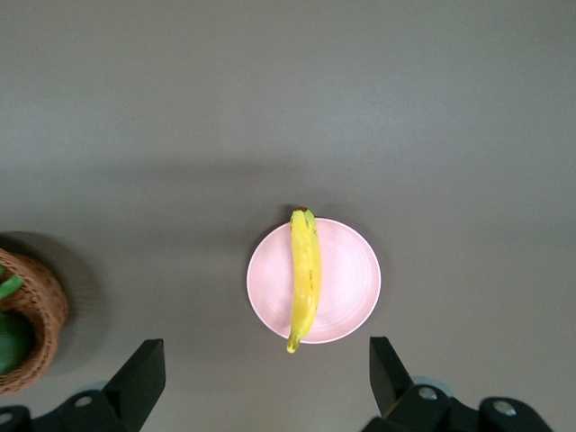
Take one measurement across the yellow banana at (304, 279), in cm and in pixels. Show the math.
Actual size ≈ 18.6 cm
Edges: (303, 338), (306, 208)
Apparent size = sqrt((306 - 303)^2 + (338 - 208)^2) = 130 px
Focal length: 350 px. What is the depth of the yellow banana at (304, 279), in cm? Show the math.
Depth = focal length * actual size / apparent size = 350 * 18.6 / 130 = 50.1 cm
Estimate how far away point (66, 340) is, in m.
0.566
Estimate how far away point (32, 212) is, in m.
0.520
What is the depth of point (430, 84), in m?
0.470
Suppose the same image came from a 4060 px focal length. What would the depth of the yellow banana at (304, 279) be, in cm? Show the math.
Depth = focal length * actual size / apparent size = 4060 * 18.6 / 130 = 580.9 cm
